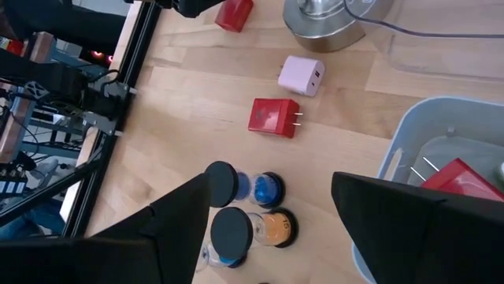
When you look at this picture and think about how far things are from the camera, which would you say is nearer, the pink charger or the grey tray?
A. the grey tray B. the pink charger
A. the grey tray
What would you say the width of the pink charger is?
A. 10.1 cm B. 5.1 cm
B. 5.1 cm
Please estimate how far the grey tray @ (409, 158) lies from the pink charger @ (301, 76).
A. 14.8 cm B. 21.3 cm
A. 14.8 cm
